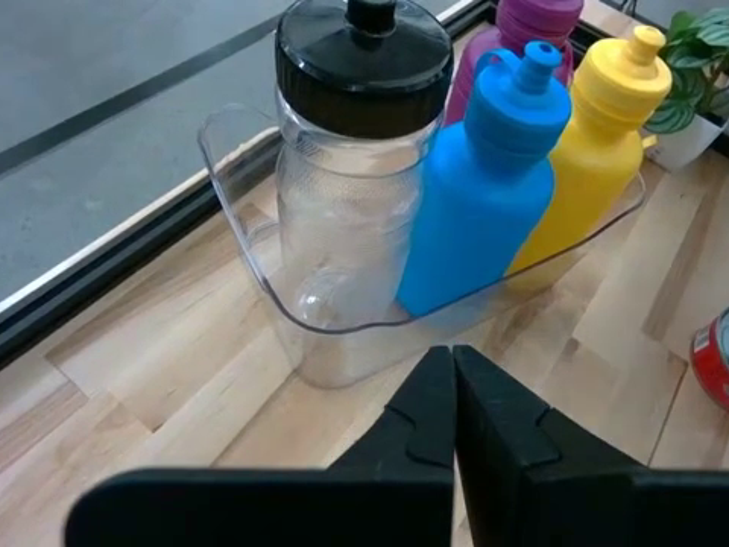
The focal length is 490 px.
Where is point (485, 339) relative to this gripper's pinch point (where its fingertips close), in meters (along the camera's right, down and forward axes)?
(0.069, 0.028, 0.245)

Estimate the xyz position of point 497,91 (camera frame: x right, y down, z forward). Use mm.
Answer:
(59, -81, 214)

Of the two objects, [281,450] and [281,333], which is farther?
[281,333]

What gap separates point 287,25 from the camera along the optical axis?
6.89 inches

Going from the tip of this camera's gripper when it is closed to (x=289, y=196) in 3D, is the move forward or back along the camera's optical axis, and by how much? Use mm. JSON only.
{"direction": "forward", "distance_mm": 122}

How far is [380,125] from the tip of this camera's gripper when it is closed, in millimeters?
100

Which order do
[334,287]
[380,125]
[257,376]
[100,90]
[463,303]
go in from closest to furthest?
[380,125], [334,287], [463,303], [257,376], [100,90]

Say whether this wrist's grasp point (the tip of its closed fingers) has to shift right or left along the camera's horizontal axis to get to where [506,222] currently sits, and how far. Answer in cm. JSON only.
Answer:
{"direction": "right", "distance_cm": 5.4}

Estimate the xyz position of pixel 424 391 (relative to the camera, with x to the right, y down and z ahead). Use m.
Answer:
(0.010, 0.019, 0.081)

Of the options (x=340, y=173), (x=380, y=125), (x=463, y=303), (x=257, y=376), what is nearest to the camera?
(x=380, y=125)

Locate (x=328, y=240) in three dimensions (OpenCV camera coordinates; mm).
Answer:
(-16, -15, 233)

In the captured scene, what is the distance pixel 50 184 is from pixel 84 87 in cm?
40.4

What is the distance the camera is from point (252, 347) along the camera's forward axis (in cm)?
33.2

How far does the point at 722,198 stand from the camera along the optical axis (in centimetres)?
46.4

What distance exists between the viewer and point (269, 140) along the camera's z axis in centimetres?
42.3

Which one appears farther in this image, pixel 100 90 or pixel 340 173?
pixel 100 90

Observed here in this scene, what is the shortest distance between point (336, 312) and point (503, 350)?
13.6 cm

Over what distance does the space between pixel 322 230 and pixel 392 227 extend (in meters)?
0.033

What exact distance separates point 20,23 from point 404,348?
80.11 inches

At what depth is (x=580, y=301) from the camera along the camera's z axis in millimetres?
379

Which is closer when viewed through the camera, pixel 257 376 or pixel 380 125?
pixel 380 125

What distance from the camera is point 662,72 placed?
24.1 cm

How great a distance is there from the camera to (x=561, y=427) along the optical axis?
0.066m

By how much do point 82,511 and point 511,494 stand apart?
4.9cm

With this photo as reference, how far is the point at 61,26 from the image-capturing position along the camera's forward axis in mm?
1758

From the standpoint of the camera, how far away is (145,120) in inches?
62.14
